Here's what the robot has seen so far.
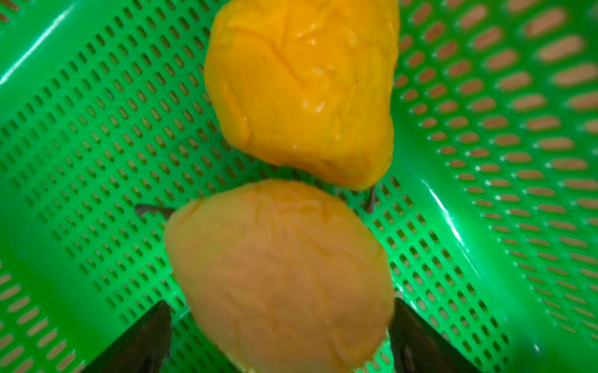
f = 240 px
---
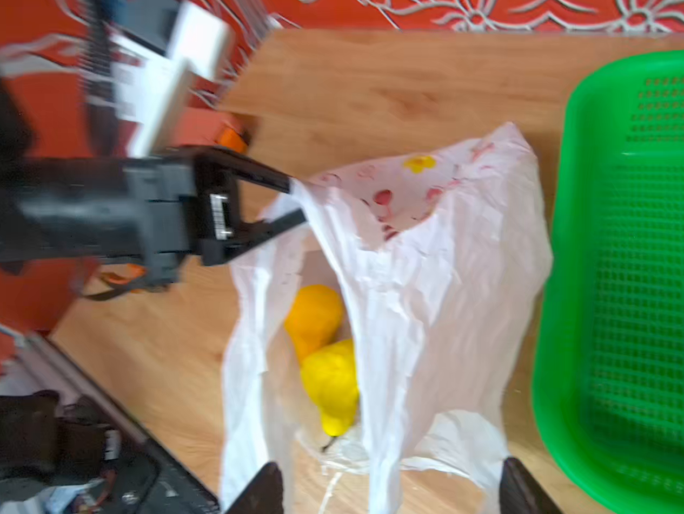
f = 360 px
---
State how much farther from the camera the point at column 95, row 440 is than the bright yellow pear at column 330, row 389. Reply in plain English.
Subtracting the depth of the bright yellow pear at column 330, row 389 from that of the point at column 95, row 440 gives 13.7 cm.
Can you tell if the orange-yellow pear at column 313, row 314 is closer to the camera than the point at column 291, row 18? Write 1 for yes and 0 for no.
1
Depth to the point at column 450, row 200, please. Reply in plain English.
The point at column 450, row 200 sits 23.3 cm from the camera.
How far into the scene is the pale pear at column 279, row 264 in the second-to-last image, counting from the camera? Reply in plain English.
The distance from the camera to the pale pear at column 279, row 264 in the second-to-last image is 7.5 cm.
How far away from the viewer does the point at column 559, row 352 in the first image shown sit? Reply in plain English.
In camera coordinates, the point at column 559, row 352 in the first image shown has a depth of 14.9 cm.
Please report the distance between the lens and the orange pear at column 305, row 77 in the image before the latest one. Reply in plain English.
The orange pear at column 305, row 77 in the image before the latest one is at a depth of 7.3 cm.
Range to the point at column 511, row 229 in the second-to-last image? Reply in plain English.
Along the camera's viewing axis, the point at column 511, row 229 in the second-to-last image is 13.7 cm out.
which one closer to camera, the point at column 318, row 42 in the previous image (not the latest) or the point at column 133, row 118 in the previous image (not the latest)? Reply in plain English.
Comparing the point at column 318, row 42 in the previous image (not the latest) with the point at column 133, row 118 in the previous image (not the latest), the nearer to the camera is the point at column 318, row 42 in the previous image (not the latest).
